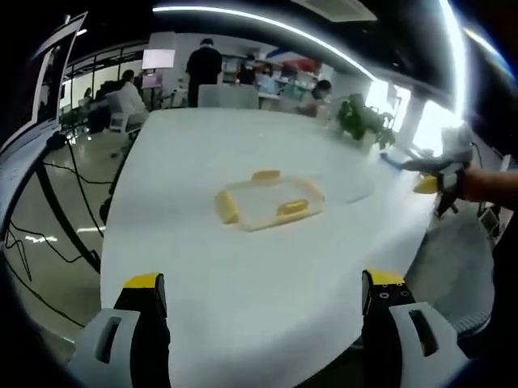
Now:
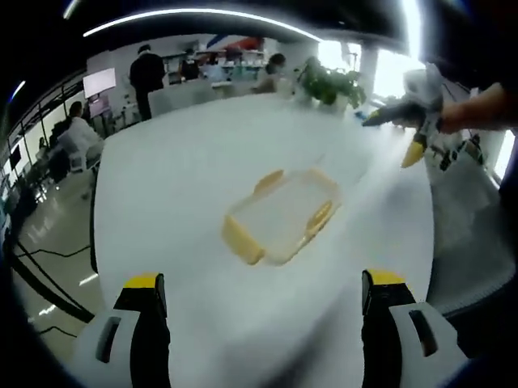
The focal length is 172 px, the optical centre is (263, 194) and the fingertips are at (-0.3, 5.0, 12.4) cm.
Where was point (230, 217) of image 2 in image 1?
[225, 190]
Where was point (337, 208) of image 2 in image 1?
[315, 213]
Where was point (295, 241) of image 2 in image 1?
[265, 219]
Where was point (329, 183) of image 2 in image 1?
[318, 195]
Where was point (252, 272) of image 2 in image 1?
[223, 229]
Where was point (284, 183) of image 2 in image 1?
[280, 182]
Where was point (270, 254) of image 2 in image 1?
[243, 222]
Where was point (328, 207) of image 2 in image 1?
[302, 204]
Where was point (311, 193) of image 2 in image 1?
[296, 194]
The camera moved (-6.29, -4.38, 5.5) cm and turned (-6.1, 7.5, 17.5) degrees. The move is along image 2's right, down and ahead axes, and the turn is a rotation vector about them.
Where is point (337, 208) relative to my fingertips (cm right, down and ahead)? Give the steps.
Same point in image 1: (315, 213)
Lens distortion: too large to triangulate
Depth by eye ≈ 26.1 cm
Right of the camera ≈ 12.1 cm
Down from the camera ≈ 2.4 cm
Offset = (right, down, depth) - fingertips = (12.1, 2.4, 26.1) - (-0.3, 5.0, 12.4) = (12.4, -2.6, 13.7) cm
Is that point where the fingertips would close? no
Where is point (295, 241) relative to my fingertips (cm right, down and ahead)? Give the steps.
Same point in image 1: (265, 219)
Lens distortion: small
Corrected for the turn = (265, 219) rotated by (6.1, -7.5, -17.5) degrees = (247, 203)
Shift in x = 247 - 295 = -48 px
Pixels from centre = 247 - 263 = -16 px
Depth = (focal length × move right - pixels from centre × move ahead) / shift = (172 × (-6.29) - (-16) × 5.5) / (-48) = (-1081.88 - (-88)) / (-48) = -993.88 / (-48) = 20.7 cm
Right of the camera ≈ 3.9 cm
Down from the camera ≈ 5.9 cm
Offset = (right, down, depth) - fingertips = (3.9, 5.9, 20.7) - (-0.3, 5.0, 12.4) = (4.2, 0.9, 8.3) cm
Is that point where the fingertips would close? no
